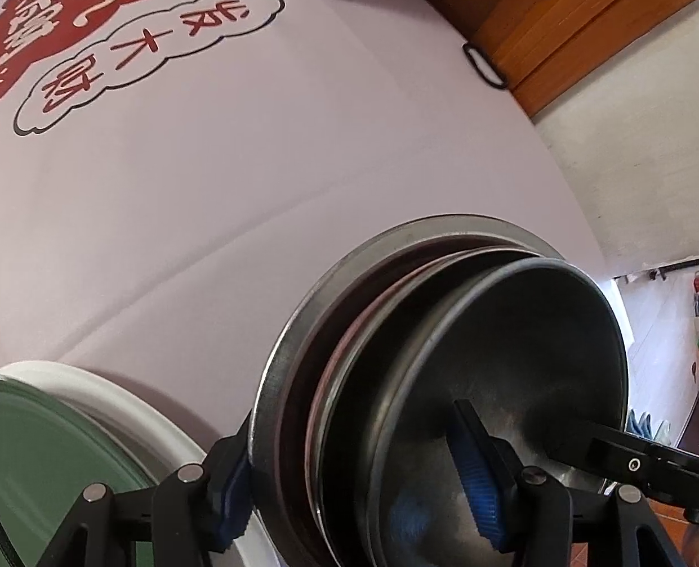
Depth to the point at (232, 251), please. Reply in plain English. That's 167 mm.
Identify the one closer to the camera: the point at (88, 389) or the tablecloth seen at (227, 175). Reply in plain English. The closer one is the point at (88, 389).
What's the length of the vector from the point at (88, 389) to the tablecloth seen at (227, 175)? Reply in plain English. Around 128 mm.
Guess how far the point at (531, 213) is from the lens. Reply in plain English. I'd say 222 mm.
Tell me the distance from the viewpoint to the point at (405, 307). Reply in plain English. I'd estimate 85 mm.
Is the white dish seen at (175, 441) in front of the point at (279, 164), as seen from the camera? Yep
